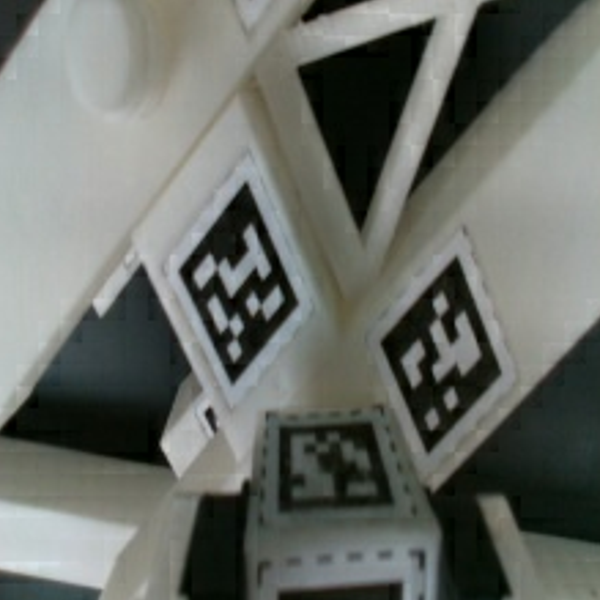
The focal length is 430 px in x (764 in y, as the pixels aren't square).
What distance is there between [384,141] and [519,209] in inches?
3.36

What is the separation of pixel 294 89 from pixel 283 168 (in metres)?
0.011

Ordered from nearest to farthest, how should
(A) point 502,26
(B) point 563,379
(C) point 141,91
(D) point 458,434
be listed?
1. (C) point 141,91
2. (D) point 458,434
3. (A) point 502,26
4. (B) point 563,379

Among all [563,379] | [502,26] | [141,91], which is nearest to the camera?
[141,91]

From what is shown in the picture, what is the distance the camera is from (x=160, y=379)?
8.06 inches

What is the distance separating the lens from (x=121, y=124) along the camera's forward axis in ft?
0.310

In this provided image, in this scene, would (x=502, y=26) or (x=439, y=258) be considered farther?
(x=502, y=26)

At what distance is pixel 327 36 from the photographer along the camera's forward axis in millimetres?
101

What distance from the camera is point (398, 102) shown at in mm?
174

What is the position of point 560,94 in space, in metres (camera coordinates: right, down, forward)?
(0.056, -0.025, 0.092)

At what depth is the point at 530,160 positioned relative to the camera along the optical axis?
94mm

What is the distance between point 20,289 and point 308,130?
7.0cm

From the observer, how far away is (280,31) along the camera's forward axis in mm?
97

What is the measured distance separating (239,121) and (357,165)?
91mm

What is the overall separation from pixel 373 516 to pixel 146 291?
155 mm

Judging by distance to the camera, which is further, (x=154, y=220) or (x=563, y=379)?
(x=563, y=379)

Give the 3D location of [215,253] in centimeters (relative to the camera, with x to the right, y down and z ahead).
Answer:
(-2.0, -0.6, 10.0)

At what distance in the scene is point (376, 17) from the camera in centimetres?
10.1

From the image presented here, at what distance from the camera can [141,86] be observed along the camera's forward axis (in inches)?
3.23

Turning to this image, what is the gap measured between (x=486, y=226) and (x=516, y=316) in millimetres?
14

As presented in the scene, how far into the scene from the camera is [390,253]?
0.358 feet

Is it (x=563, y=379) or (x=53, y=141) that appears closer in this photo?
(x=53, y=141)

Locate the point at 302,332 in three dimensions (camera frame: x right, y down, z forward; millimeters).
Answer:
(1, 4, 102)
